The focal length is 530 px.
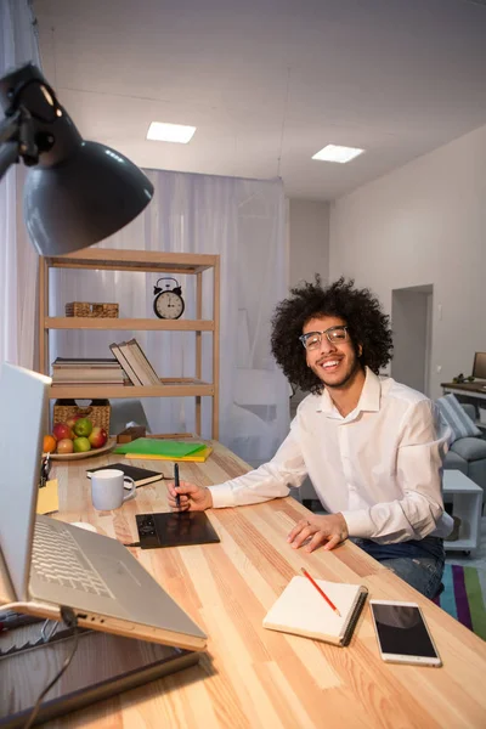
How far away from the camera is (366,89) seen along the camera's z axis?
3932 mm

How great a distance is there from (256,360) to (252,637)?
3731 millimetres

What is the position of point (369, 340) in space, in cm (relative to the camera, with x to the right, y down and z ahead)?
(41, -8, 169)

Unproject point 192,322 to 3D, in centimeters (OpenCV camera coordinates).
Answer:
(-23, -19, 240)

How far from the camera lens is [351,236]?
269 inches

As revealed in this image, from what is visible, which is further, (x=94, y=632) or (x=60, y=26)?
(x=60, y=26)

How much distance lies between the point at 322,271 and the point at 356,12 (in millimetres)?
4441

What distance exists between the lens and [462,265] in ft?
16.3

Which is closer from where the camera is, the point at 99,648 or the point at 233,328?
the point at 99,648

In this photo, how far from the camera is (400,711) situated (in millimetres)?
623

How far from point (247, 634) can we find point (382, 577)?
1.00ft

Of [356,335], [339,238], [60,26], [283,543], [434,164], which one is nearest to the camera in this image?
[283,543]

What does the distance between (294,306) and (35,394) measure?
4.33 feet

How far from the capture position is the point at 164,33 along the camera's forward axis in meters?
3.21

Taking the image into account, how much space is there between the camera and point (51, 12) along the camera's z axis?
9.93ft

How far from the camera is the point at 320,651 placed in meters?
0.74

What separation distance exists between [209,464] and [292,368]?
449 millimetres

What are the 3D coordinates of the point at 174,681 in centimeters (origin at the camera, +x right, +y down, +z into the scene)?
(-9, 41, 68)

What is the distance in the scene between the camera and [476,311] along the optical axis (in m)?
4.83

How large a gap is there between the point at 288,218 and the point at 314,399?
5.78 m

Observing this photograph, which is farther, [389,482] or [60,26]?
[60,26]

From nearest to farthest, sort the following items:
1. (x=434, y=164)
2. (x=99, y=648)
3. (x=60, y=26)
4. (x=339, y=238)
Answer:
(x=99, y=648), (x=60, y=26), (x=434, y=164), (x=339, y=238)

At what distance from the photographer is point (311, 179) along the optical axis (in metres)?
6.21
